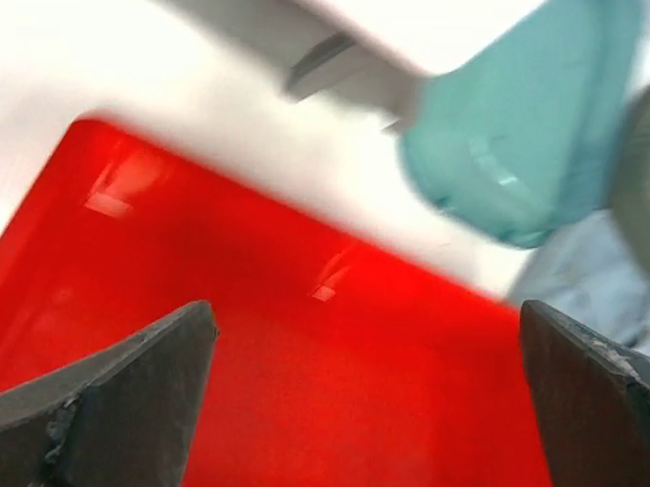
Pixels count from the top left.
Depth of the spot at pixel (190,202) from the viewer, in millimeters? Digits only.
431

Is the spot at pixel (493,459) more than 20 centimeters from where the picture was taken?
Yes

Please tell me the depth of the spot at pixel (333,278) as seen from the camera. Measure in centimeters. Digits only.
48.1

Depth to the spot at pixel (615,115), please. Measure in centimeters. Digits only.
58.2

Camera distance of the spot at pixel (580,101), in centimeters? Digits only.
54.8

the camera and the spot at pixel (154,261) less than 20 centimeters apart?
No

